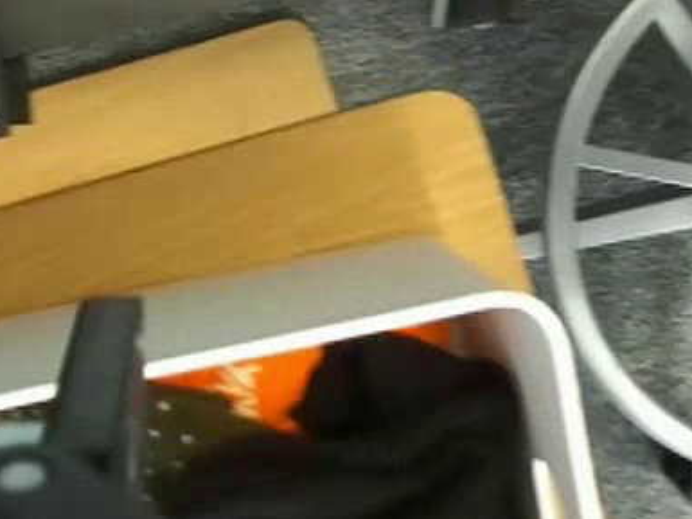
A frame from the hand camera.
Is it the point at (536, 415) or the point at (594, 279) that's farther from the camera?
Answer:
point at (594, 279)
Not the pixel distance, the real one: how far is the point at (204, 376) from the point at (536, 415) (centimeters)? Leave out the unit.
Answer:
15
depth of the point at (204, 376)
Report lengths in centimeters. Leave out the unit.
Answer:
59
